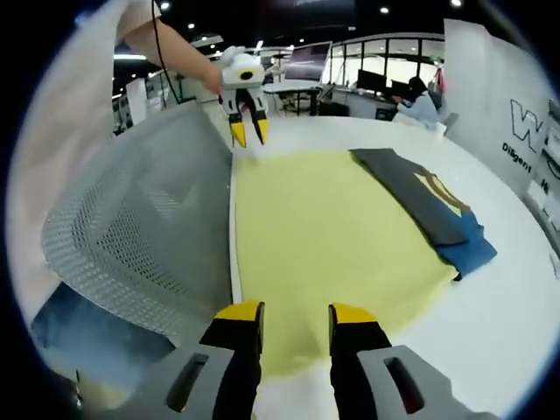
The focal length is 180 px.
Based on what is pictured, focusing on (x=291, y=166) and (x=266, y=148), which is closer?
(x=291, y=166)

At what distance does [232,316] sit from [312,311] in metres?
0.092

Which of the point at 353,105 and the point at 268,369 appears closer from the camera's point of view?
the point at 268,369

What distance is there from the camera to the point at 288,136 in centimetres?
48.4

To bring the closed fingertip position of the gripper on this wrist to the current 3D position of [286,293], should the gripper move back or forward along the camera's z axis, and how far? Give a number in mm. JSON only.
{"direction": "forward", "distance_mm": 40}

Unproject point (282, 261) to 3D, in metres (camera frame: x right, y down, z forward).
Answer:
(-0.008, 0.045, 0.195)

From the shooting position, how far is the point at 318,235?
22.0 centimetres

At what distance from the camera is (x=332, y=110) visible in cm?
240.9

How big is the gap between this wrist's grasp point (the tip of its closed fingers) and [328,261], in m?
0.073

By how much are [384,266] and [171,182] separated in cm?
26.1

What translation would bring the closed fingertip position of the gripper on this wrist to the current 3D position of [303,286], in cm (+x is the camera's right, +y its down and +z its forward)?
(0.2, 1.1, 4.5)

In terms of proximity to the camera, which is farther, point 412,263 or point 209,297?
point 412,263

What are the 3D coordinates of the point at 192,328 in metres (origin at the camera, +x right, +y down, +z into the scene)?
(-0.071, 0.081, 0.106)

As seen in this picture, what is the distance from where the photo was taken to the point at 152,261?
0.362ft

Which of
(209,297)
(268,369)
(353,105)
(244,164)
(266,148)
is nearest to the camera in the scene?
(268,369)

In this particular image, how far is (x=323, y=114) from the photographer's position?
256.4 centimetres

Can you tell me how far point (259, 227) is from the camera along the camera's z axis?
0.231 metres

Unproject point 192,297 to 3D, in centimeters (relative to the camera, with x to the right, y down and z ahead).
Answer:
(-8.1, 6.5, 12.8)

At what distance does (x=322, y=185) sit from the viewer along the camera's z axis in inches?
11.68

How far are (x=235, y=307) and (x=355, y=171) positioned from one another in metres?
0.322

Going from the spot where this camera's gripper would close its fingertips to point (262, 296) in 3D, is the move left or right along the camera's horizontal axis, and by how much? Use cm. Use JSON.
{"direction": "left", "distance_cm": 3.7}

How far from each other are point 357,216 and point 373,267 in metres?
0.082

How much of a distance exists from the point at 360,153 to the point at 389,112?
2142 millimetres

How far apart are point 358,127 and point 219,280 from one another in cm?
66.4

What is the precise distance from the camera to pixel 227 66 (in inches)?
9.43

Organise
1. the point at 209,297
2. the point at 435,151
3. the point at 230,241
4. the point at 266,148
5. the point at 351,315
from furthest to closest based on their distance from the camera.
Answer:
the point at 435,151, the point at 266,148, the point at 230,241, the point at 209,297, the point at 351,315

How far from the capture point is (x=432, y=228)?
0.711 ft
